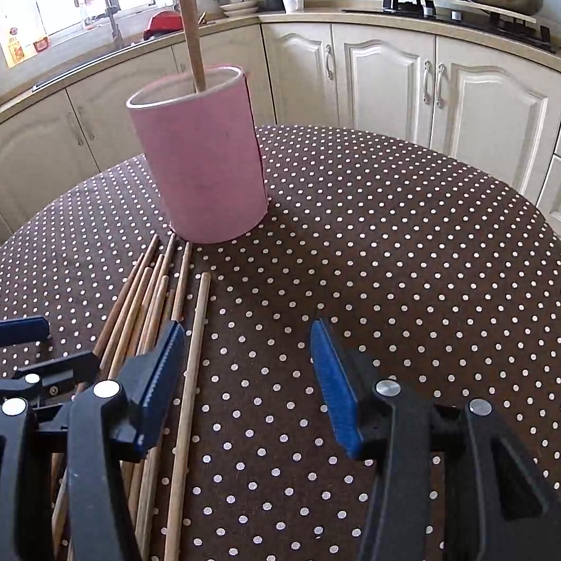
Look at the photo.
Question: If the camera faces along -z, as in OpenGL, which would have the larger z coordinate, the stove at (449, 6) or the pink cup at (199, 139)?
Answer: the pink cup

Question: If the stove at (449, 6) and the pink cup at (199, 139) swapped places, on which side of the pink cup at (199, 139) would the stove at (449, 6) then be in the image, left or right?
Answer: left

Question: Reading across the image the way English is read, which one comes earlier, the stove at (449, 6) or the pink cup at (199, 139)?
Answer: the pink cup

